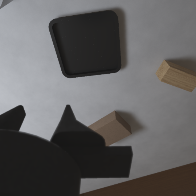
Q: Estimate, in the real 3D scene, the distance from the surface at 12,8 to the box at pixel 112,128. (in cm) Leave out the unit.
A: 35.3
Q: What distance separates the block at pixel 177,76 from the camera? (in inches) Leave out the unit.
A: 13.2
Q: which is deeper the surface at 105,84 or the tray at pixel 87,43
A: surface at 105,84
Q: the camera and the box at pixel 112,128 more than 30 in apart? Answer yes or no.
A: no
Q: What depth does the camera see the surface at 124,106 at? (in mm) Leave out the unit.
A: 435
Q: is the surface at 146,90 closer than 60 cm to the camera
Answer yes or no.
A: yes
